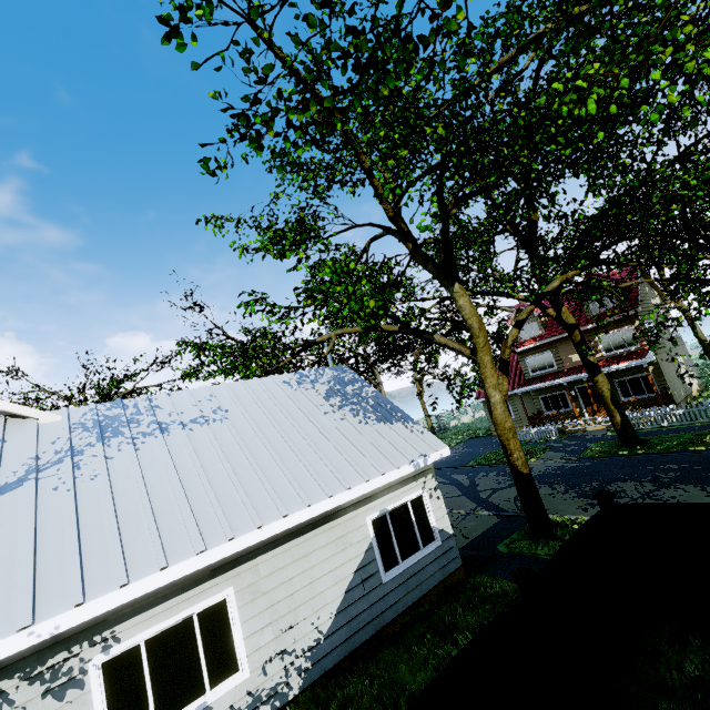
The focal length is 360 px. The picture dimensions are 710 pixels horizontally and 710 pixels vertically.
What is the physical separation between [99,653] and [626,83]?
11244mm

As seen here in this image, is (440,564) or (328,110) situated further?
(328,110)

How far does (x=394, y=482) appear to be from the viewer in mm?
8680

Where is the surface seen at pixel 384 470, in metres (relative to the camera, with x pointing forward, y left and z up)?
(8.11, -0.67, -2.65)

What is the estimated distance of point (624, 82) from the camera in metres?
5.34

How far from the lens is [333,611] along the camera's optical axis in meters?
6.94

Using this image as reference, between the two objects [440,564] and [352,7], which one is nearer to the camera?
[352,7]

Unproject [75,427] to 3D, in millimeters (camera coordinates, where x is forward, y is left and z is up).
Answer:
(7477, 5876, -1530)

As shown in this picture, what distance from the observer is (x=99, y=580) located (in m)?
4.97

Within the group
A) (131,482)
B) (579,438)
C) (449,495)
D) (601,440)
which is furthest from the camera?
(579,438)

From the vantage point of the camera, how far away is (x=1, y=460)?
640 centimetres

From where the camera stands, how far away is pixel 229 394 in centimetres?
960

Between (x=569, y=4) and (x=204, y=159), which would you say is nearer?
(x=204, y=159)

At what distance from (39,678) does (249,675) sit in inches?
113

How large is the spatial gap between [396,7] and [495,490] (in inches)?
657

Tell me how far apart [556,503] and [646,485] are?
2889mm

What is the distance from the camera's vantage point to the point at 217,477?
23.0 ft

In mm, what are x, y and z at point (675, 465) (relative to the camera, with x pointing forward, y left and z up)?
(13102, -11812, -4074)

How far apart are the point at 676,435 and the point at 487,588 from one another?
47.4 feet

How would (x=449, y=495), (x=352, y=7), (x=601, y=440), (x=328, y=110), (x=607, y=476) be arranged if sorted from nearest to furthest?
1. (x=352, y=7)
2. (x=328, y=110)
3. (x=607, y=476)
4. (x=449, y=495)
5. (x=601, y=440)

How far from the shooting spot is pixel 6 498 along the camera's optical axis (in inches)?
228

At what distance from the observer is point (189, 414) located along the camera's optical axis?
28.1 ft

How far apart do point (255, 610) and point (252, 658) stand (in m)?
0.68
